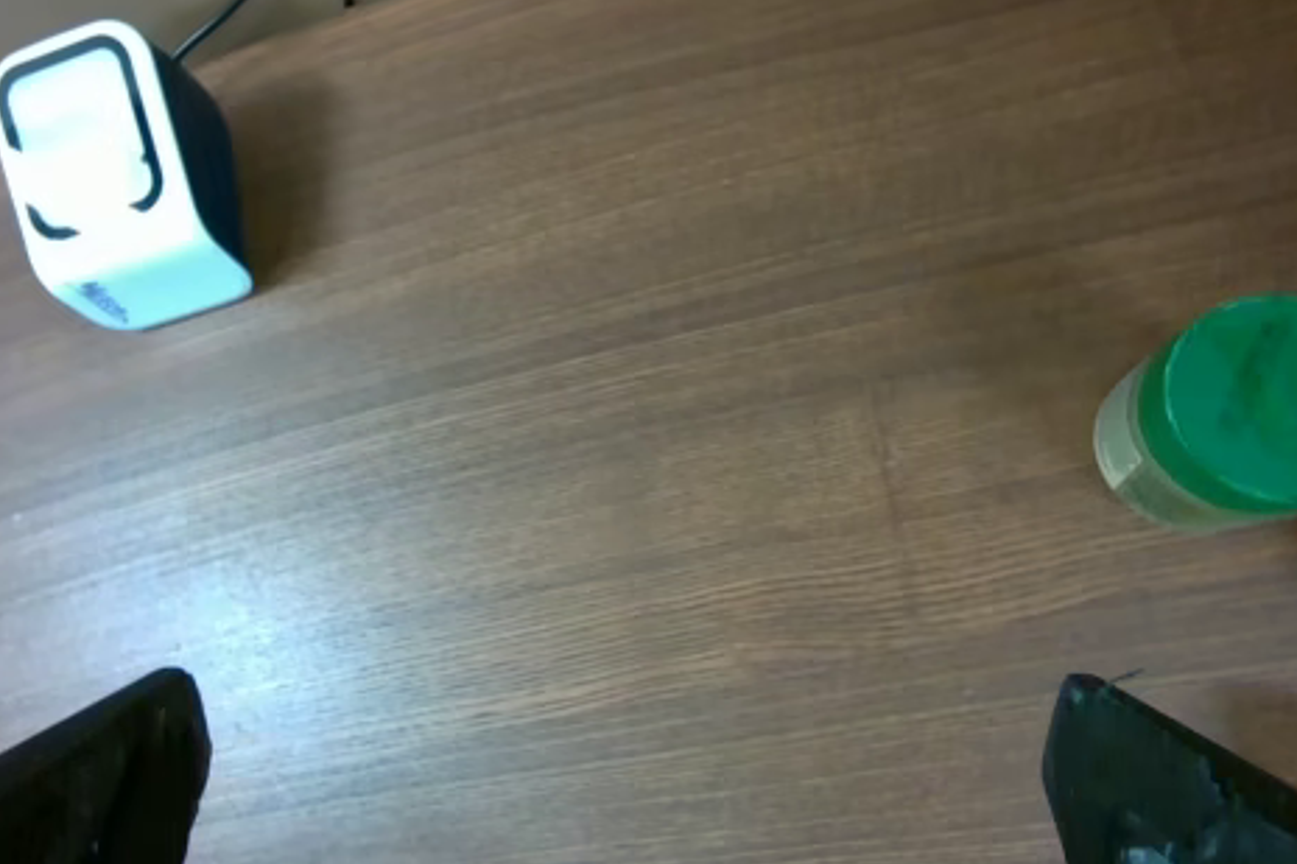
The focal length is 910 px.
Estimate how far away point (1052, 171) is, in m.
0.391
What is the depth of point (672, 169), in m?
0.432
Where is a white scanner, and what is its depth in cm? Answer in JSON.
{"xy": [104, 116], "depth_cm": 41.4}
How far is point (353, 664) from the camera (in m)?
0.403
